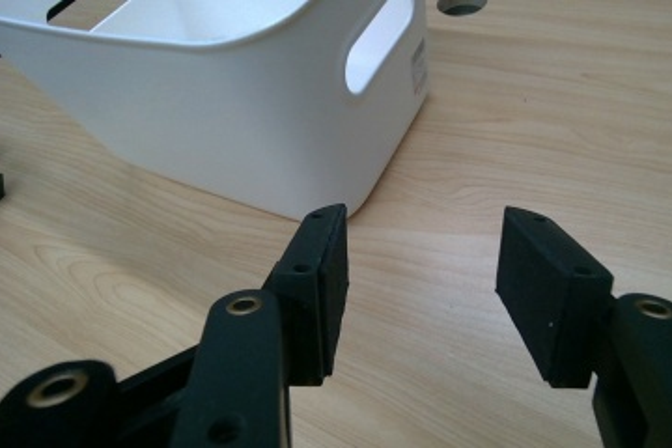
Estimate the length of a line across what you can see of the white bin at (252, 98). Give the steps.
True size ≈ 23.3 cm
Opposite edges: (66, 109), (417, 109)
Size in the image = 417 − 66 = 351 px
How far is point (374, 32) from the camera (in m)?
0.329
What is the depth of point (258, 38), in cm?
15.5
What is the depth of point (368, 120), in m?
0.240
